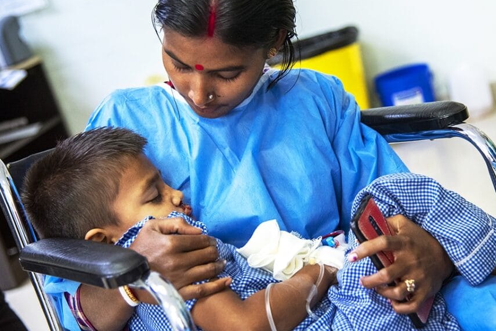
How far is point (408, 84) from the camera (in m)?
3.586
